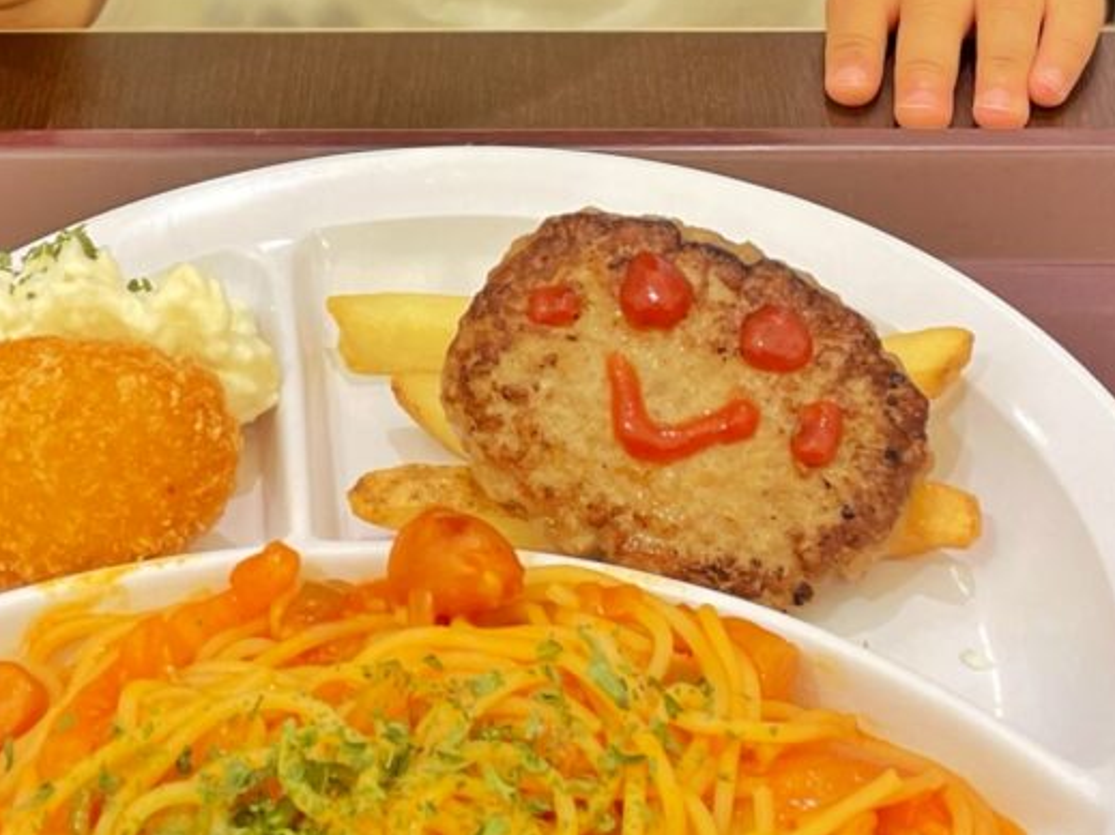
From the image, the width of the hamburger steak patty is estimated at 8.2 cm.
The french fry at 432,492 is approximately 1.3 cm in width.
